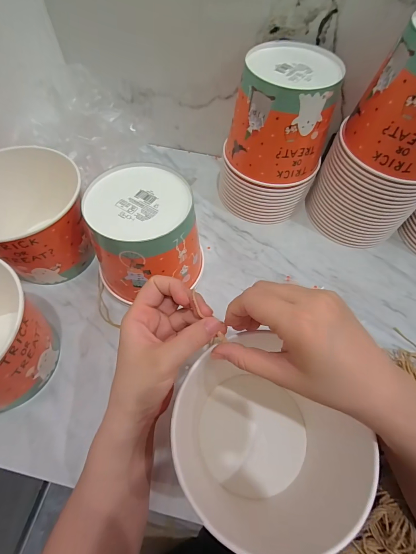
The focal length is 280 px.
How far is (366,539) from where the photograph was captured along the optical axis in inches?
10.88

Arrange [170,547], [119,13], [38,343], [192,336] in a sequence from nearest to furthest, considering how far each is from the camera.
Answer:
[192,336] → [38,343] → [170,547] → [119,13]

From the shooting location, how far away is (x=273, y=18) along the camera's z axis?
400 mm

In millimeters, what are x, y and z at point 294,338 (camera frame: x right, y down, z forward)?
(58, 41, 190)

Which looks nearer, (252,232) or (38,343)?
(38,343)

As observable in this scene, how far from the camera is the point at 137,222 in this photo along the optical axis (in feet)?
1.085

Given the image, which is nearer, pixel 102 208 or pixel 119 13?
pixel 102 208

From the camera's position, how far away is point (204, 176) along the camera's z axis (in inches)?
22.31

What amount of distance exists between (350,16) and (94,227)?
0.442 meters

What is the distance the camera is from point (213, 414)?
348 millimetres

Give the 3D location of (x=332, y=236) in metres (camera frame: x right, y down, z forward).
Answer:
(0.222, -0.073, 0.500)

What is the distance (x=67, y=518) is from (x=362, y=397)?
280 millimetres

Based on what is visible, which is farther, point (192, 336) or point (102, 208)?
point (102, 208)

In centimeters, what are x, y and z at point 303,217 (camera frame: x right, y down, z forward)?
(17.8, -11.0, 52.3)

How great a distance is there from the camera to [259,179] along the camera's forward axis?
0.443 metres

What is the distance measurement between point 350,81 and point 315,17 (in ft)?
0.346

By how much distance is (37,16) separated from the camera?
42.7cm

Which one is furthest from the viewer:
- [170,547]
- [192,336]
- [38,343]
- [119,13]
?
[119,13]

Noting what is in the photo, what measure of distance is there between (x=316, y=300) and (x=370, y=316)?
0.978 feet

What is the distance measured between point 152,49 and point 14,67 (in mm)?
233

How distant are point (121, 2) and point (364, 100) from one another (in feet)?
1.380

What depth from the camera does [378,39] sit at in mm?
394

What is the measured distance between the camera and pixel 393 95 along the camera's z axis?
0.329m
